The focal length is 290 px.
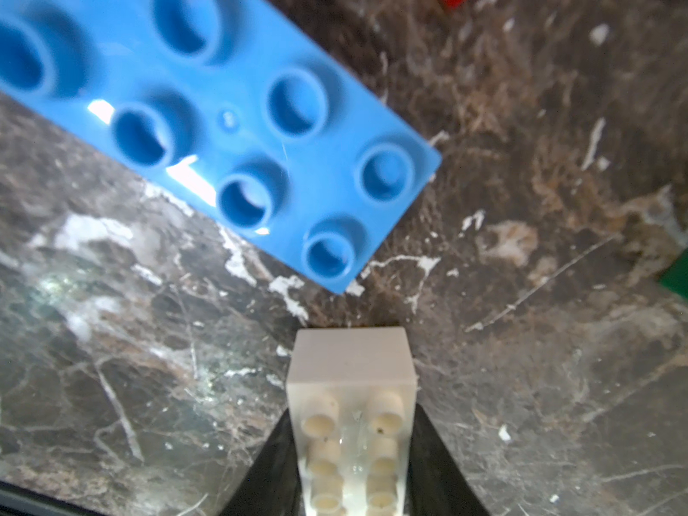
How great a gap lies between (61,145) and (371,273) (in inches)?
3.01

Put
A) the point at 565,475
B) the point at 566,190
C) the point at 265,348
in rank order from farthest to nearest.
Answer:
the point at 565,475 → the point at 265,348 → the point at 566,190

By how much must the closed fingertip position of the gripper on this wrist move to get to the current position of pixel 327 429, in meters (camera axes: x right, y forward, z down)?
(-0.008, -0.022, -0.010)

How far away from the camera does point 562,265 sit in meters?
0.079

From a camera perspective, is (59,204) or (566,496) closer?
(59,204)

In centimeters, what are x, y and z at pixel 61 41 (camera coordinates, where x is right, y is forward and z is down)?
(-3.8, 4.0, -2.7)

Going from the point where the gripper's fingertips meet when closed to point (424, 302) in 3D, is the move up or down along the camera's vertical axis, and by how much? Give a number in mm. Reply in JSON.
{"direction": "up", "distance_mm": 38}

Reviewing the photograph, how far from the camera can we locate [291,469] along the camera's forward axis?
0.077 meters

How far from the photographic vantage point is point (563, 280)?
0.081m

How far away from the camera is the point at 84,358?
92 mm

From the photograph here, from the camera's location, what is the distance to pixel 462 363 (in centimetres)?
9.4

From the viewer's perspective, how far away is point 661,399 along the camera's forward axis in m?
0.103

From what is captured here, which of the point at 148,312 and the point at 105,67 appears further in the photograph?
the point at 148,312

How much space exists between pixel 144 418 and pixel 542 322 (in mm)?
136

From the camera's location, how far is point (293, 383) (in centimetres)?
7.2

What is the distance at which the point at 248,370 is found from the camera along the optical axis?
0.094 m

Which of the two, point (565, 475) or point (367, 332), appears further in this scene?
point (565, 475)

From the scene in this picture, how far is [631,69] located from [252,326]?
0.109m

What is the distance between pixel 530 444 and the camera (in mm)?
113

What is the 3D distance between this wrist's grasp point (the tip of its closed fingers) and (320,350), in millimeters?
33

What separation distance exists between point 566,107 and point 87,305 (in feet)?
0.429

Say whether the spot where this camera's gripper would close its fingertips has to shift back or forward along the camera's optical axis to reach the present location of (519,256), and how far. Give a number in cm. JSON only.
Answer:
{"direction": "back", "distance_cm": 1.7}

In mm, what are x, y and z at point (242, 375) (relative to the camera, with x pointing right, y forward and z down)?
(-33, 95, 36)

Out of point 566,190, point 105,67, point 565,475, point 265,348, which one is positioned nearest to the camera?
point 105,67

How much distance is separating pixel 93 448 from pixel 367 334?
0.368 feet

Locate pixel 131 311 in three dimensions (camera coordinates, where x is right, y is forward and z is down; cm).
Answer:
(-6.0, 8.5, 1.4)
